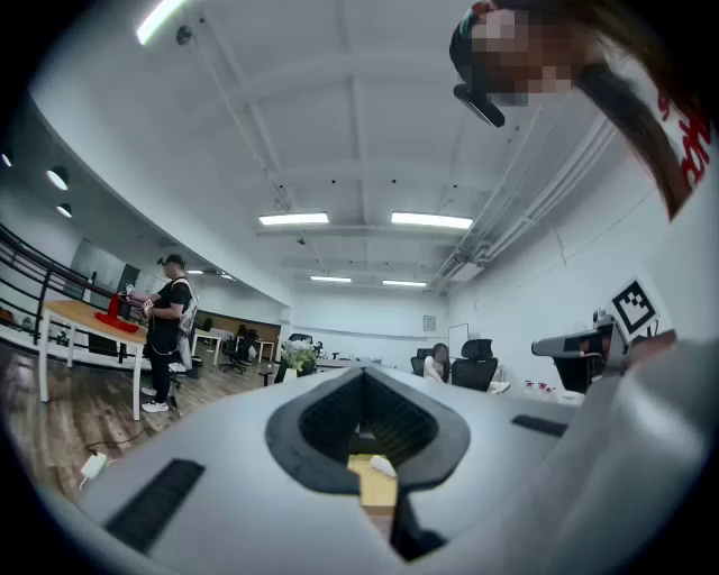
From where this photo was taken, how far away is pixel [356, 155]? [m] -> The distance from the camera to pixel [356, 155] is 2.176 m.
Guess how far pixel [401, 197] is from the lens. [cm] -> Pixel [401, 197] has a depth from the camera of 278.2 cm.
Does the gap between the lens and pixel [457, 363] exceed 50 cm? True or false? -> True.
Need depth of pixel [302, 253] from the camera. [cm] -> Pixel [302, 253] sits 465.7 cm from the camera.
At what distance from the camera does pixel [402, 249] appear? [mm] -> Seen from the camera, pixel [402, 249] lies at a depth of 4117 mm.
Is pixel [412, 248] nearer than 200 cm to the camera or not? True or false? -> False.
